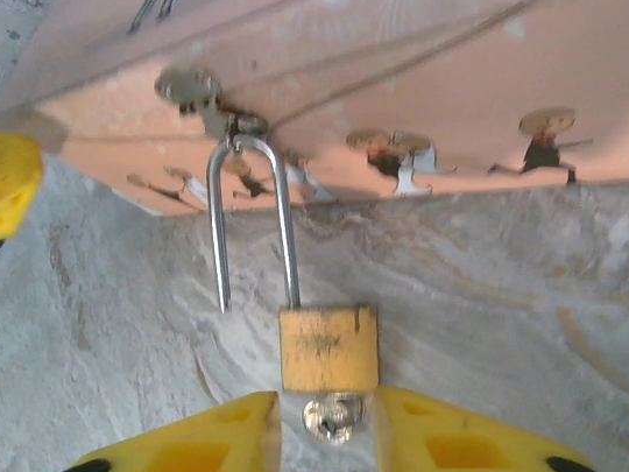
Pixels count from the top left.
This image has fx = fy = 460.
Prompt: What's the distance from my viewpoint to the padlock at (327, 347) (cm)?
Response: 13.2

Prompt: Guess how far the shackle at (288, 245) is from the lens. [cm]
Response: 14.4

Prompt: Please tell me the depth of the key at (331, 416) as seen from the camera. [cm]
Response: 14.1

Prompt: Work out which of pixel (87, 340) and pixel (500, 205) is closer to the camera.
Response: pixel (500, 205)

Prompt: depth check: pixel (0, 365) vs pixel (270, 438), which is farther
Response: pixel (0, 365)

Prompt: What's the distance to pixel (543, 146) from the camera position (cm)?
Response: 12.0

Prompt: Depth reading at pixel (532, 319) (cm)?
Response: 12.4

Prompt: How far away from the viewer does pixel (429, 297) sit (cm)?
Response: 14.4

